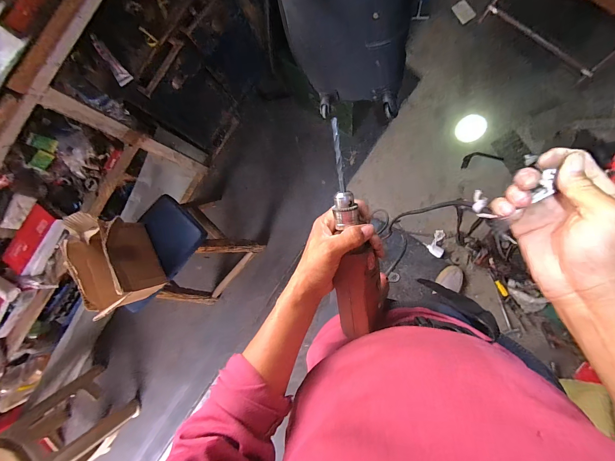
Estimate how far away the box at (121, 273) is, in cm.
73.2
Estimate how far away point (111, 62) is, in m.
0.726
